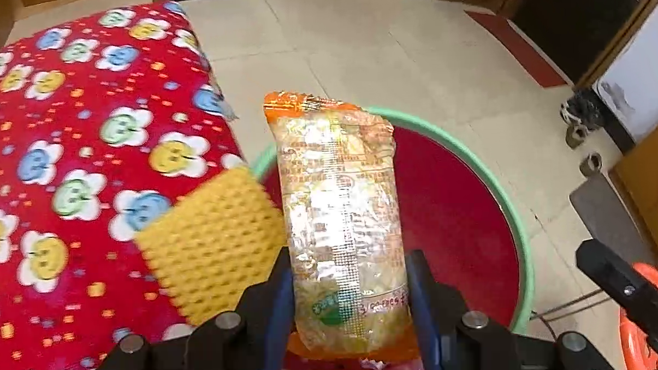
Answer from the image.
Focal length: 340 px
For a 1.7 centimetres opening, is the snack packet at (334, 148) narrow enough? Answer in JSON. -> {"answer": false}
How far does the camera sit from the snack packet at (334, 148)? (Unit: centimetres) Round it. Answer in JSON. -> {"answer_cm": 11}
